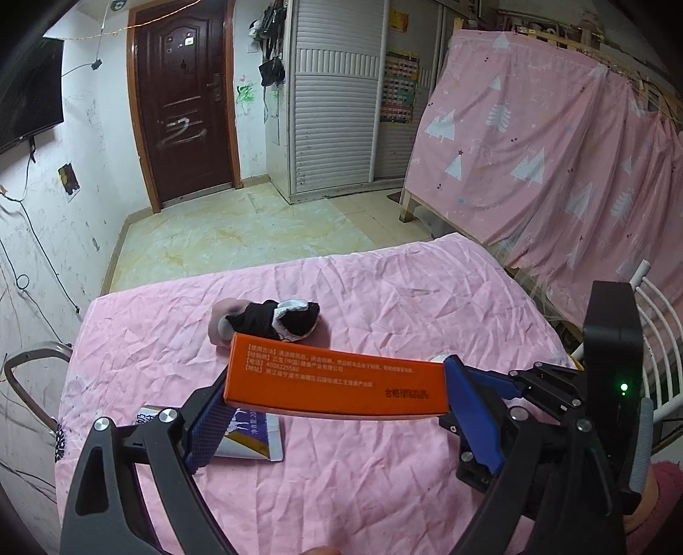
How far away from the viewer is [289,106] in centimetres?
142.2

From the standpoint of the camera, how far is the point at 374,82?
5.019ft

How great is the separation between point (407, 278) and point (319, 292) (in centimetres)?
10.4

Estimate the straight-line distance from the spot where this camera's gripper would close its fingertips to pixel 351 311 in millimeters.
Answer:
134

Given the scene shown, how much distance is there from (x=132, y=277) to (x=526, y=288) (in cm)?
234.7

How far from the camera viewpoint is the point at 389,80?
62.91 inches

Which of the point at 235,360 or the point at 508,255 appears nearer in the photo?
the point at 235,360

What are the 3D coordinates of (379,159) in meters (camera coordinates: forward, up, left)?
(2.104, 1.166, -0.321)

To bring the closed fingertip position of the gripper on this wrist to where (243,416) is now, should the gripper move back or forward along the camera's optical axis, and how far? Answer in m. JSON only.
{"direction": "forward", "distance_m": 0.033}

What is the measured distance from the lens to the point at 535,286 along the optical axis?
3.469ft

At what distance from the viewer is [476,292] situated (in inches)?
11.24

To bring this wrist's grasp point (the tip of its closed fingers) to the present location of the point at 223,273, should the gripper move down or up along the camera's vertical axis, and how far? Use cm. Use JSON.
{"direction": "up", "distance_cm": 5.6}

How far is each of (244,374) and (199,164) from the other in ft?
8.20

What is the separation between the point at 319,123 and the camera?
1611 millimetres

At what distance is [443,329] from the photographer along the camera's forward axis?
25.2 centimetres

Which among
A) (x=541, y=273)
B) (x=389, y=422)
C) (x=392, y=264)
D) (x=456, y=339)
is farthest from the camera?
(x=541, y=273)

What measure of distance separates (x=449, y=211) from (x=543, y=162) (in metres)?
0.67

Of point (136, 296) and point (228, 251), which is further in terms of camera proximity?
point (228, 251)

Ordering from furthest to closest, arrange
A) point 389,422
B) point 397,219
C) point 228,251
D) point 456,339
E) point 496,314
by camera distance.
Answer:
point 397,219
point 228,251
point 496,314
point 456,339
point 389,422

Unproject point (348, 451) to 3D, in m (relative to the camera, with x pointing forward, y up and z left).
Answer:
(0.166, -0.117, -0.004)

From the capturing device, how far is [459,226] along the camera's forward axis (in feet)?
4.67

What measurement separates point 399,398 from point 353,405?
0.063ft

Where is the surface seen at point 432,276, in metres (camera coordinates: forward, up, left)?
(0.304, 0.017, -0.108)

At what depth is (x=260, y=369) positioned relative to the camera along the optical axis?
8.3 cm

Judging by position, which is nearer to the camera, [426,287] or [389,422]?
[389,422]

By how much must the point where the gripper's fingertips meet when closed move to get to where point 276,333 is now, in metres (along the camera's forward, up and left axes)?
(0.077, 0.000, 0.054)

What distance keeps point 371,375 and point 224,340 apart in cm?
16.2
